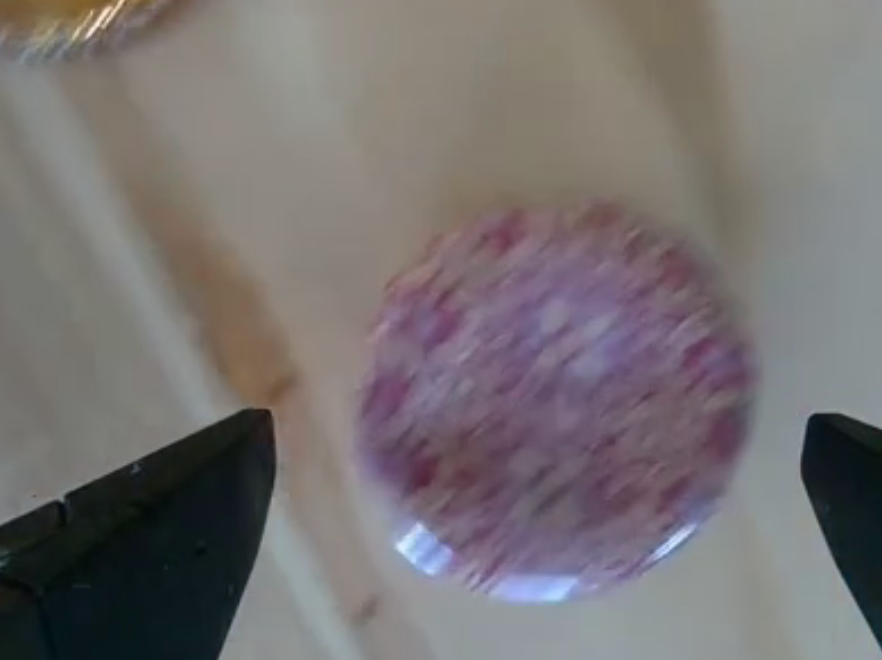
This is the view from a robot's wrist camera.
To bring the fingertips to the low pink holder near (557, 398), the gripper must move 0.1 inches to the right, 0.4 inches up and 0.1 inches forward.
